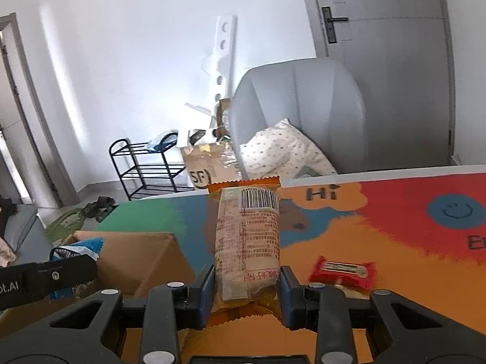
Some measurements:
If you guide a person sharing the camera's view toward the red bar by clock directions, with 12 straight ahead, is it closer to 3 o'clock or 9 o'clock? 3 o'clock
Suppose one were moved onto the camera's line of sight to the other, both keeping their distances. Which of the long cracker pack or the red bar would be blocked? The red bar
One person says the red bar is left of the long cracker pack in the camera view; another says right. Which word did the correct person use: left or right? Right
